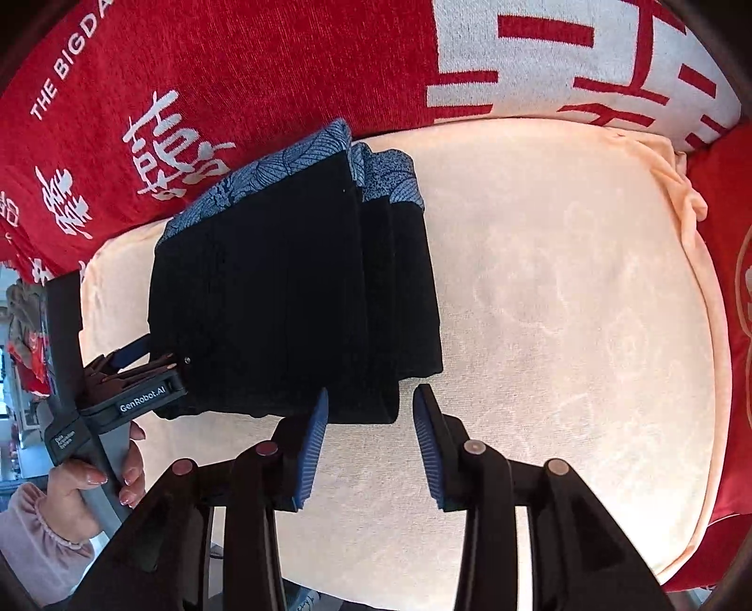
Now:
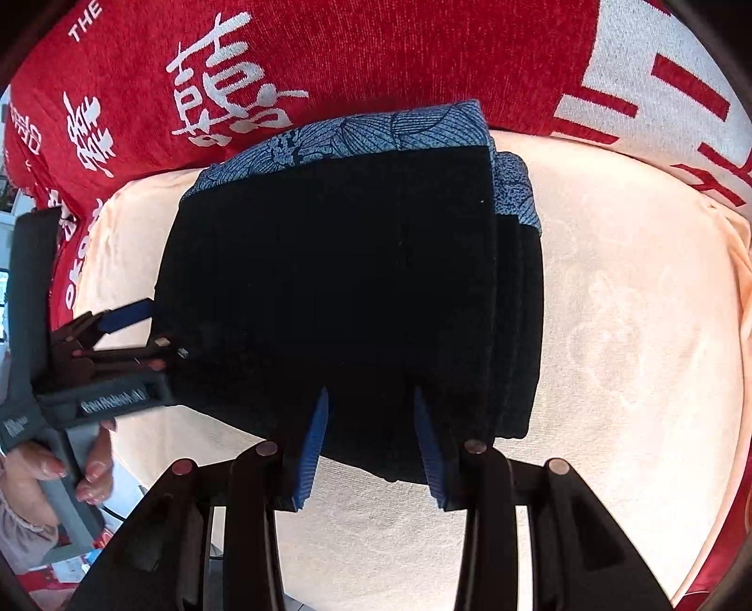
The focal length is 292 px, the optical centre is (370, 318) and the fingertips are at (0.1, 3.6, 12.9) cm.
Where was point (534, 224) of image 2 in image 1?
[411, 200]
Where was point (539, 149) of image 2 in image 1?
[426, 137]
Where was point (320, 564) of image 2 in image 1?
[313, 535]
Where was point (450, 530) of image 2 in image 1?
[410, 477]
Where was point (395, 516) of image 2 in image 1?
[359, 471]
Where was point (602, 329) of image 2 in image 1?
[507, 272]
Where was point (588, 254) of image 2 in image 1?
[481, 212]
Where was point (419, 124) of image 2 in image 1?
[299, 151]
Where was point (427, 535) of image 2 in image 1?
[391, 485]
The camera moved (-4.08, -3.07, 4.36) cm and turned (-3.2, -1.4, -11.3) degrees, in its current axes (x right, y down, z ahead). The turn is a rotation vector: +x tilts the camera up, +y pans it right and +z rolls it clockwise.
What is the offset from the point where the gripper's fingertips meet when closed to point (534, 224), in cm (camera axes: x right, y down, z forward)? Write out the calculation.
Match in image 1: (411, 200)
Lens distortion: too large to triangulate
Estimated depth ≈ 12.6 cm
Right of the camera ≈ 8.4 cm
Down from the camera ≈ -4.8 cm
From the fingertips = (right, down, depth) - fingertips = (8.4, -4.8, 12.6) - (0.1, 3.6, 12.9) = (8.3, -8.4, -0.3) cm
Between the fingers? no
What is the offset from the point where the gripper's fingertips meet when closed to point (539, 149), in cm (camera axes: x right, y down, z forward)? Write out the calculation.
Match in image 1: (426, 137)
Lens distortion: too large to triangulate
Estimated depth ≈ 16.2 cm
Right of the camera ≈ 12.6 cm
Down from the camera ≈ -12.6 cm
From the fingertips = (right, down, depth) - fingertips = (12.6, -12.6, 16.2) - (0.1, 3.6, 12.9) = (12.5, -16.2, 3.3) cm
Between the fingers? no
